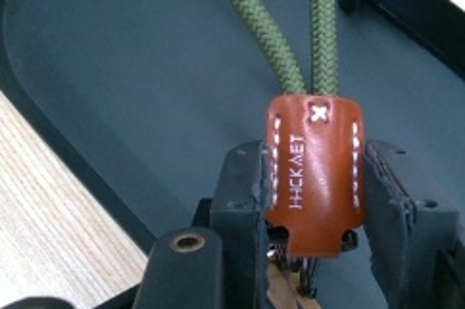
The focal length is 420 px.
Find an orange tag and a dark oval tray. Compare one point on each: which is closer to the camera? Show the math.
Orange tag: at (316, 133), depth ≈ 10.0 cm
Dark oval tray: at (112, 43), depth ≈ 20.4 cm
Depths: 10.0 < 20.4
Closer: orange tag
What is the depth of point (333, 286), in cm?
16.8
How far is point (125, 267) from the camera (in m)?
0.17
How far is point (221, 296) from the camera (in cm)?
6.1
